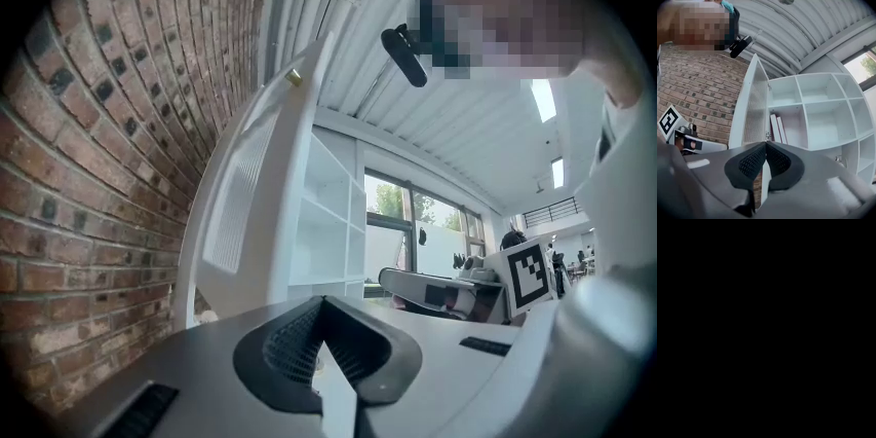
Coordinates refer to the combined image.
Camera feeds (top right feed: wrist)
Please determine how far apart the white cabinet door near (753, 113) and the shelves near (821, 111) are.

Roughly 67.1 centimetres

Out of the shelves near (821, 111) and the white cabinet door near (753, 113), which is closer in?

The white cabinet door

How far from the camera would you say the point at (781, 75) is?

Roughly 137.5 centimetres

